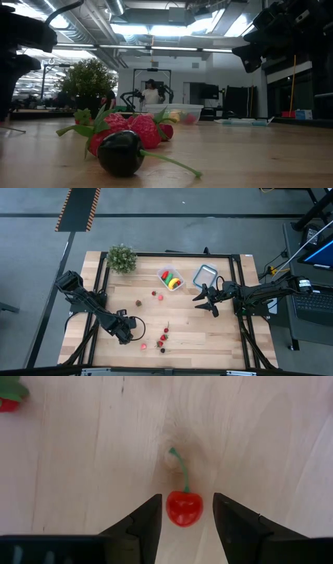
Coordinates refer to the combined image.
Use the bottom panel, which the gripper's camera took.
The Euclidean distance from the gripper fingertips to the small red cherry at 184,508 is 0.6 centimetres.
